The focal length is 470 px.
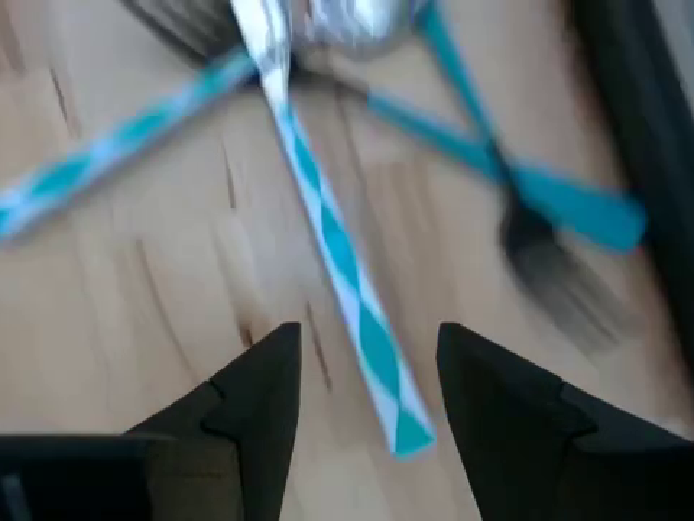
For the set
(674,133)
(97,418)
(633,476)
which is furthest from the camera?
(674,133)

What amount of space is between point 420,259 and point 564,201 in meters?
0.057

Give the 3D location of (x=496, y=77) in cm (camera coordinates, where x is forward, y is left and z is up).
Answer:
(17.6, -5.6, 6.8)

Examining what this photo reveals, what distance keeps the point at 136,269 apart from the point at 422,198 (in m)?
0.099

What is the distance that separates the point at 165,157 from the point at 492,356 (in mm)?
122

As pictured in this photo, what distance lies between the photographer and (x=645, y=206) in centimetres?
17.4

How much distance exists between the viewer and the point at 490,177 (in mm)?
169

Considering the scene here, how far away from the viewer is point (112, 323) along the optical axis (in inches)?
5.72

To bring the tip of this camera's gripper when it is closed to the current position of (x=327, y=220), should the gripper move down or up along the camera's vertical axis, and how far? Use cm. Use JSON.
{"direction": "up", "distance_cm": 3.2}

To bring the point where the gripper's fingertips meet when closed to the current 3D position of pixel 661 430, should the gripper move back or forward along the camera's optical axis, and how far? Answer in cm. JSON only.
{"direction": "back", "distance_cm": 4.6}

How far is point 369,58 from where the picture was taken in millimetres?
170

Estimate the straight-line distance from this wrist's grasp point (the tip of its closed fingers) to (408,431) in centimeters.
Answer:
4.8

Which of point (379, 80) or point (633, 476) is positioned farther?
point (379, 80)

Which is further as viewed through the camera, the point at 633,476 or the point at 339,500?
the point at 339,500

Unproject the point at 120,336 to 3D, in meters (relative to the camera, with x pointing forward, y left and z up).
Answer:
(0.145, 0.072, -0.024)

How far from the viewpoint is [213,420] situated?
6.1 cm

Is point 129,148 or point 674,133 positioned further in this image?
point 674,133

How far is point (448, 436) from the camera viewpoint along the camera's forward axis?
158 mm

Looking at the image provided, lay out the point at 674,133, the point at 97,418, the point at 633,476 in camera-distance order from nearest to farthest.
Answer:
1. the point at 633,476
2. the point at 97,418
3. the point at 674,133

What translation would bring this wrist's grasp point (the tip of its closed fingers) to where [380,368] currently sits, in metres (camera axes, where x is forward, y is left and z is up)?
(0.036, -0.004, -0.014)

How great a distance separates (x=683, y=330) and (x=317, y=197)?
0.457 ft

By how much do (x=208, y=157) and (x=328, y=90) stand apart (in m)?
0.048

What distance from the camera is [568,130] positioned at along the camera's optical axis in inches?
7.01

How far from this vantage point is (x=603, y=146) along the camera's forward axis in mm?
179

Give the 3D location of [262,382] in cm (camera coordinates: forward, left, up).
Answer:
(7.3, 1.3, -1.9)

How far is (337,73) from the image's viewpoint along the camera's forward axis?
16.7 centimetres

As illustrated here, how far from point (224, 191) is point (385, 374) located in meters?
0.079
